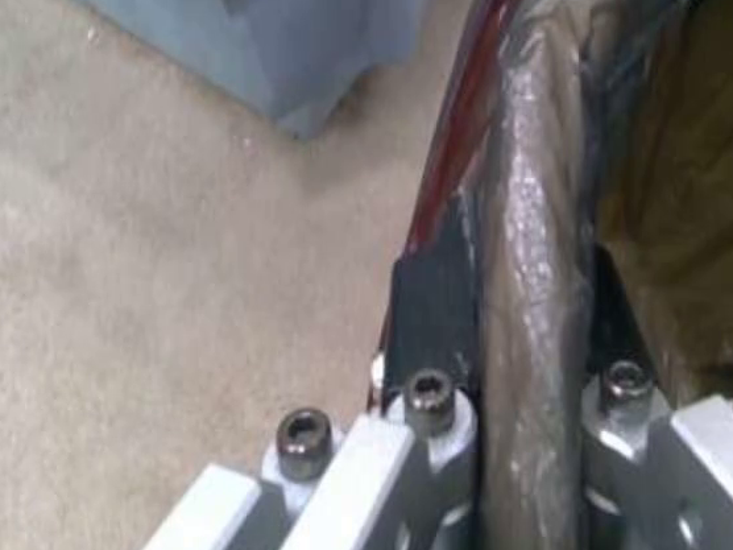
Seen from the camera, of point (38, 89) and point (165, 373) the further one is point (38, 89).
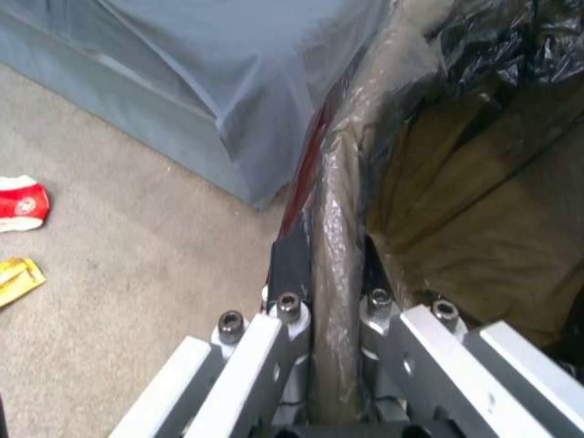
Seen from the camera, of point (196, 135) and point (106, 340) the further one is point (196, 135).
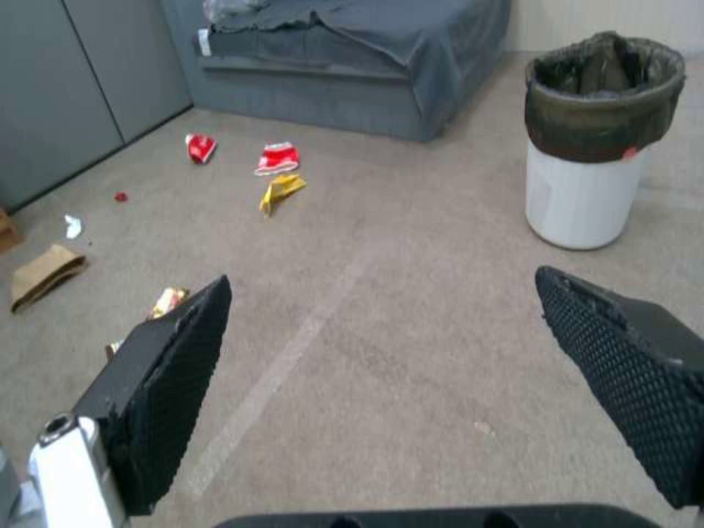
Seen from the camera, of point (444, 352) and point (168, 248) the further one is point (168, 248).
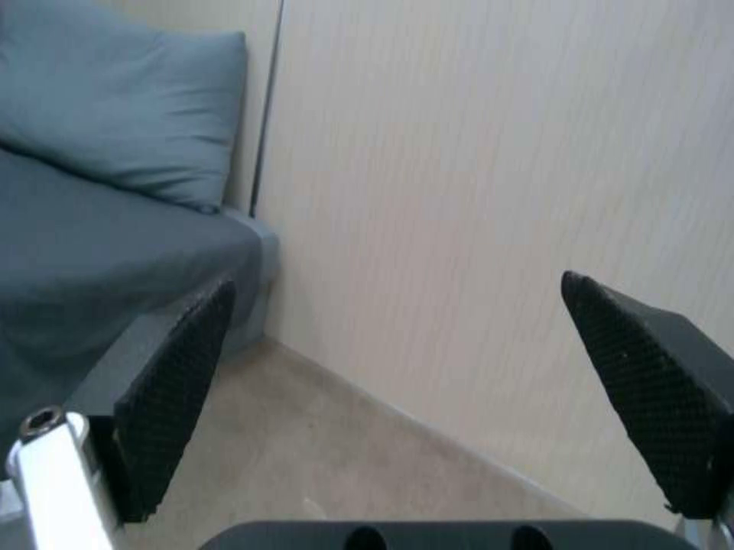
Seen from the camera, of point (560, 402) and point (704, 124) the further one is point (560, 402).
